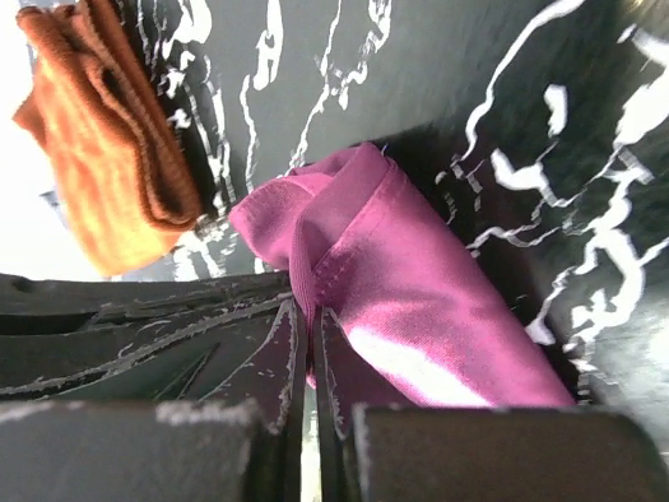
| point-to-point distance the point at (501, 367)–the napkin at pixel (402, 293) | 3.7 cm |
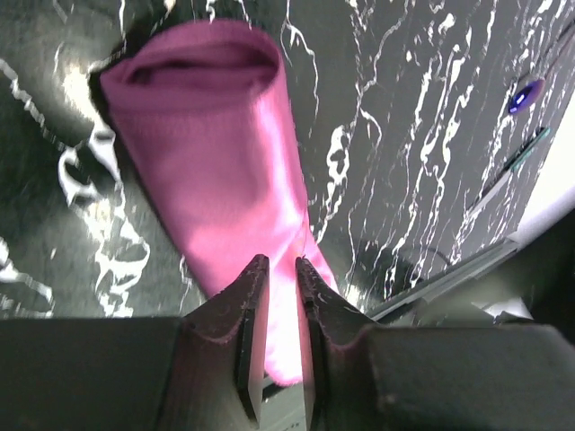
| point-to-point distance the point at (217, 144)–the napkin at pixel (216, 153) | 0.4 cm |
